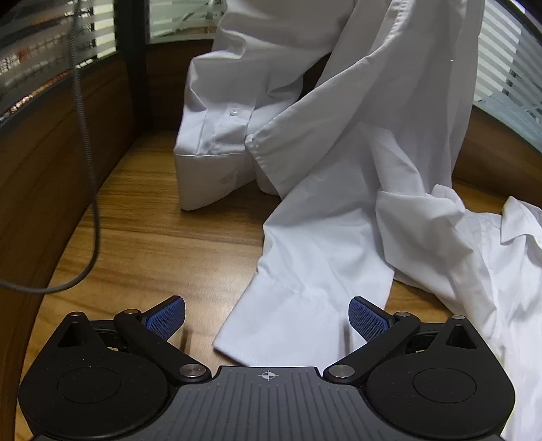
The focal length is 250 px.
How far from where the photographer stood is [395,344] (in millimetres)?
67

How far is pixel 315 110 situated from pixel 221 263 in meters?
0.135

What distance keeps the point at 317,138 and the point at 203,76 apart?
11.5cm

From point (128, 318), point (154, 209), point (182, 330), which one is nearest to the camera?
point (128, 318)

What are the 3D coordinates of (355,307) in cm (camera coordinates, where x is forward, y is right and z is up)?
(12.2, 4.6, -4.0)

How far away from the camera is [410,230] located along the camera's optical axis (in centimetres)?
18.6

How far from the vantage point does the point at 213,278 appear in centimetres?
18.0

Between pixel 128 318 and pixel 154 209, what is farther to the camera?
pixel 154 209

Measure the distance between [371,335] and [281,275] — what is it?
0.272 feet

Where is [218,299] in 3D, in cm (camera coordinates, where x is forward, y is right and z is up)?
(17.0, -3.4, -4.8)

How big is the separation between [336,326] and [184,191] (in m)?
0.159

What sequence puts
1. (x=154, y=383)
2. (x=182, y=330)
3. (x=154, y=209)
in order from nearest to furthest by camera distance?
(x=154, y=383), (x=182, y=330), (x=154, y=209)

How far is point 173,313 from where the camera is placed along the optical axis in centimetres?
11.2

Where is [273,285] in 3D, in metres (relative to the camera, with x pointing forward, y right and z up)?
(0.169, 0.004, -0.037)

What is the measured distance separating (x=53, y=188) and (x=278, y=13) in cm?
24.6

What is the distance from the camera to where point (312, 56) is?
187mm

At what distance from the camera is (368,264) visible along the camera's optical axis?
195 mm

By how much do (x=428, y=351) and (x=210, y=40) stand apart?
325mm

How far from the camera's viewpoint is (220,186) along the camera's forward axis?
0.685ft

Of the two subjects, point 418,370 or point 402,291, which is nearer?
point 418,370

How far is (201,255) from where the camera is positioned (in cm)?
19.1

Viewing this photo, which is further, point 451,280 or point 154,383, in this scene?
point 451,280

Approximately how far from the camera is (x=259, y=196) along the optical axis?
23.7 cm
